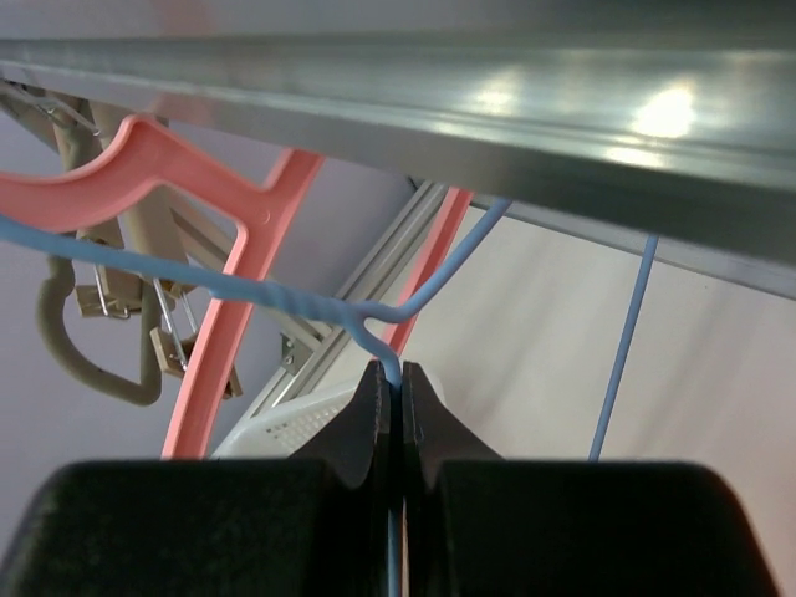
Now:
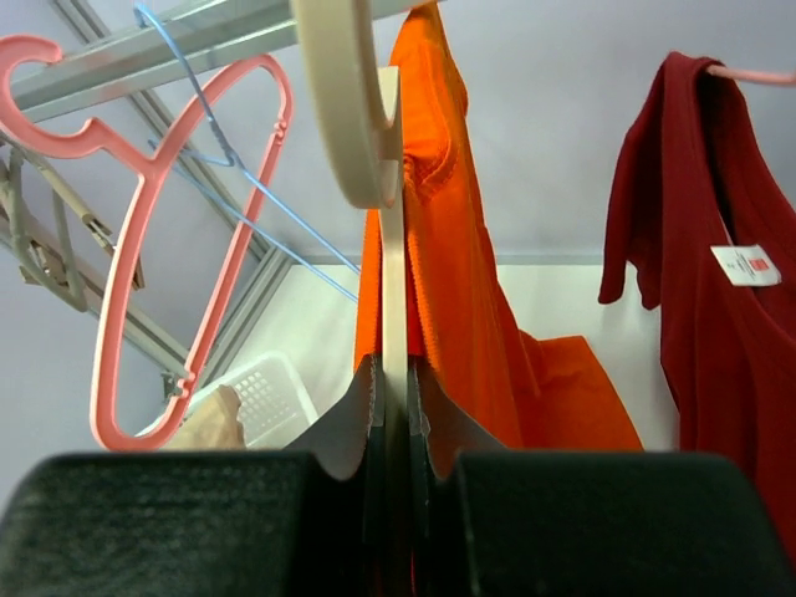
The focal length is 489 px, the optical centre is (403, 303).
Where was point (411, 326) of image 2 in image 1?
moved
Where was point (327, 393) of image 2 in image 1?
[478, 418]
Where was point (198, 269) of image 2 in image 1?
[338, 198]
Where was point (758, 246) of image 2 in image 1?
out of view
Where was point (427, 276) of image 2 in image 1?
out of view
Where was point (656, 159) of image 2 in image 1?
out of view
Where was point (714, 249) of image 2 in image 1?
out of view
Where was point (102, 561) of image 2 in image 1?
on the gripper
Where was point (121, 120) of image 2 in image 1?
out of view
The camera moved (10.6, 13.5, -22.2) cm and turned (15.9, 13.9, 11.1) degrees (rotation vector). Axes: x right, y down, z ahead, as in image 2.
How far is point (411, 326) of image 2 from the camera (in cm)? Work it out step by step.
Match in image 1: it moved, so can't triangulate
Depth ≈ 13.3 cm
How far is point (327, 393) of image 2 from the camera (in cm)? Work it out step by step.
Match in image 1: (478, 418)
Lens distortion: small
With the camera's turn undone = (478, 418) rotated by (-15.9, -13.9, -11.1) degrees = (397, 565)
Shift in y = 565 − 393 = 172 px
Pixels from centre = 565 − 303 = 262 px
Depth = (focal length × move down − pixels from centre × move ahead) / shift = (489 × 13.5 − 262 × (-22.2)) / 172 = (6601.5 − (-5816.4)) / 172 = 12417.9 / 172 = 72.2 cm
